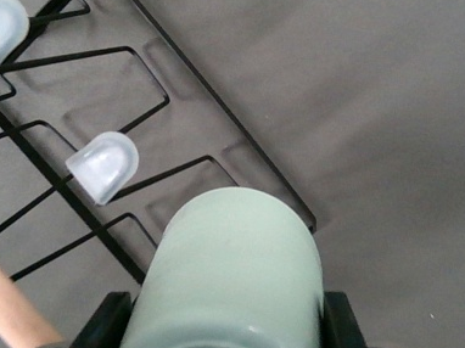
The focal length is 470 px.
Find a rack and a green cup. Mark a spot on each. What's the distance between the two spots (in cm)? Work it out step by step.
Rack: at (174, 62), depth ~ 31.2 cm
Green cup: at (222, 312), depth ~ 12.1 cm
Difference in the image plane ~ 10.9 cm
Depth difference = 31.2 - 12.1 = 19.1 cm
Distance = sqrt(difference in the image plane**2 + depth difference**2) = sqrt(10.9**2 + 19.1**2) = 22.0 cm
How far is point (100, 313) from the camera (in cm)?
14.1
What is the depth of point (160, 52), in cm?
31.1
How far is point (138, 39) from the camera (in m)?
0.31
